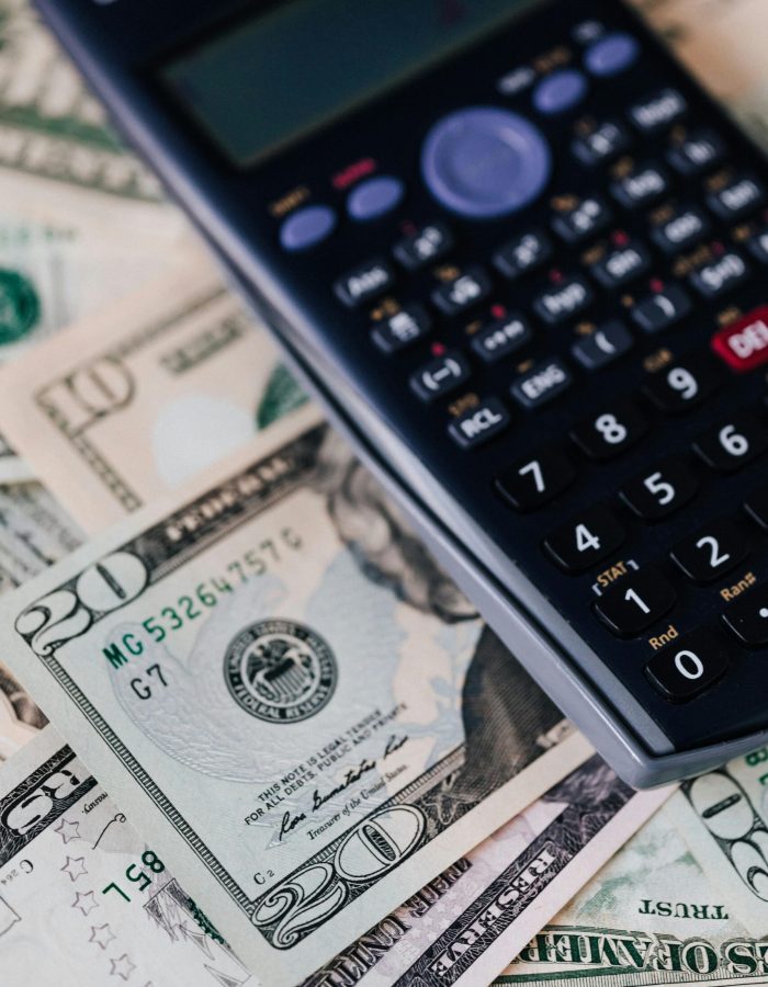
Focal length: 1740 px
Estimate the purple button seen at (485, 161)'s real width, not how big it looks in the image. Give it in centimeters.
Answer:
2 cm
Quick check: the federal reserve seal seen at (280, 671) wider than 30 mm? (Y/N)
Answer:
N
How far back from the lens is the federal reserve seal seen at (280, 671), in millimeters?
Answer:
276 mm
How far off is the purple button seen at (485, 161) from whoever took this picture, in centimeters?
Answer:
29 cm
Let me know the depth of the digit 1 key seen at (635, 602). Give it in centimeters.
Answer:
25 cm
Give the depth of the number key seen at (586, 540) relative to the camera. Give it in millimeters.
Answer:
255 mm
